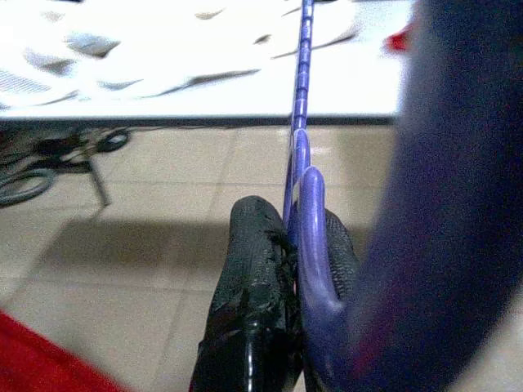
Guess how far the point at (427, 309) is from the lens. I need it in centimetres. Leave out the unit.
6.2
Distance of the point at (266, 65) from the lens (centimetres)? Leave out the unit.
46.6
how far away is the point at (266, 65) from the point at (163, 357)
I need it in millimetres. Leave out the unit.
752
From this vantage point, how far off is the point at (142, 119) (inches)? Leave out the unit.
14.6
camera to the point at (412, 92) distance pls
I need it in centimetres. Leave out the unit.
6.6
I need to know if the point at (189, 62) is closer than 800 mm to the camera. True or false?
true
